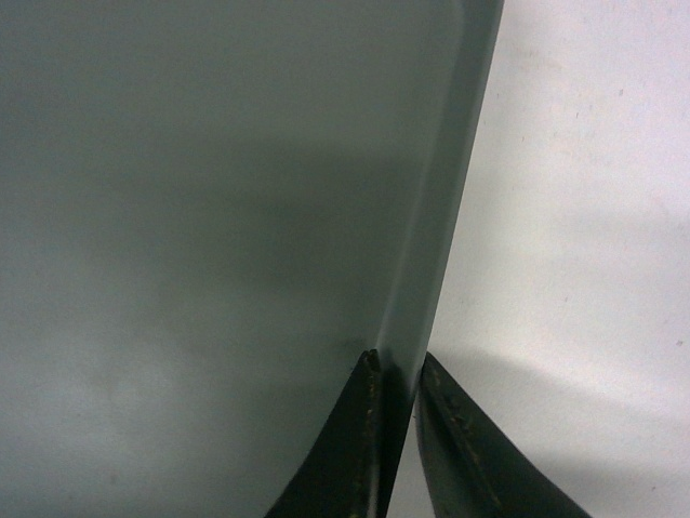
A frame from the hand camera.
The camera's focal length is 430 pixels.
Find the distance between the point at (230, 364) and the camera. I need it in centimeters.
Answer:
10.6
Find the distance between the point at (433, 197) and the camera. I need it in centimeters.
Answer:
11.6
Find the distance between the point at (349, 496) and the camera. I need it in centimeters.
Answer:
6.1
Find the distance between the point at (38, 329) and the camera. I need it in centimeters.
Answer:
10.7
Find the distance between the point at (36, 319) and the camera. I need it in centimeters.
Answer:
10.7
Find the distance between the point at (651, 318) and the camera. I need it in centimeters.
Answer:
11.8
